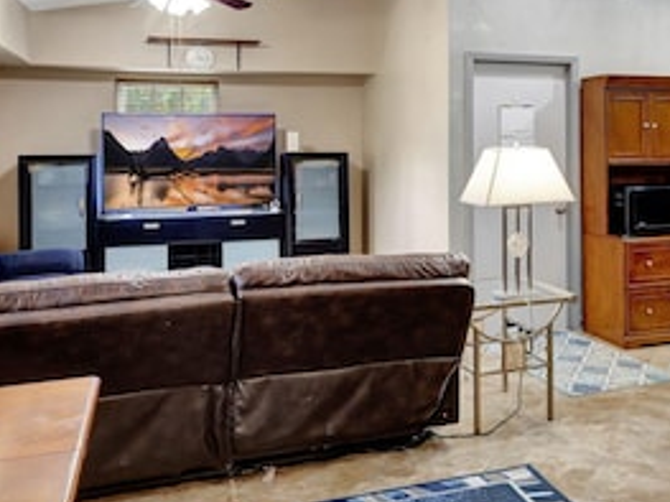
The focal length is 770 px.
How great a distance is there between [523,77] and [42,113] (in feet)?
14.4

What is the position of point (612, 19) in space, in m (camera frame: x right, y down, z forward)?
(2.17, -1.80, 5.63)

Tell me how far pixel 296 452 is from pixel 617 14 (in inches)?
163

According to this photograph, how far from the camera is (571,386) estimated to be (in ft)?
14.9

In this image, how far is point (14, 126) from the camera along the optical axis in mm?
7311

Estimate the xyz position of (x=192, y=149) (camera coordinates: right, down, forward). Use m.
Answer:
(-1.25, -0.95, 7.18)

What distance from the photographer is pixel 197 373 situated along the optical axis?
10.8 ft

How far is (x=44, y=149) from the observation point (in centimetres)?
737

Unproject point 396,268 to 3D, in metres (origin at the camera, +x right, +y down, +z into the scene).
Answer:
(0.28, 0.07, 3.44)

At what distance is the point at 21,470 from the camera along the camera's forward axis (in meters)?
1.40

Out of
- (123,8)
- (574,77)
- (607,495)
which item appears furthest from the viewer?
(123,8)

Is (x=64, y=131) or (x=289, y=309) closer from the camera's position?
(x=289, y=309)

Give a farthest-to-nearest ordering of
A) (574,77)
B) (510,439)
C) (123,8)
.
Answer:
(123,8)
(574,77)
(510,439)

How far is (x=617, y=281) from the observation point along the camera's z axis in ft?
17.6

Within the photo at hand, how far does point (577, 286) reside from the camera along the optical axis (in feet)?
19.2

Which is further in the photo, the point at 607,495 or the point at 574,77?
the point at 574,77

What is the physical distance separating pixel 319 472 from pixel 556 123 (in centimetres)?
336

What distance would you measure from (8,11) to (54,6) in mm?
949

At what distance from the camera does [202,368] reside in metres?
3.29

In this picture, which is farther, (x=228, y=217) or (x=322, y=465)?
(x=228, y=217)

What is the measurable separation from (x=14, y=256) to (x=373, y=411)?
3.89 m

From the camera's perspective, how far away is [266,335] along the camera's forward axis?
3298mm

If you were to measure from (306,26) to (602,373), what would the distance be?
14.0ft
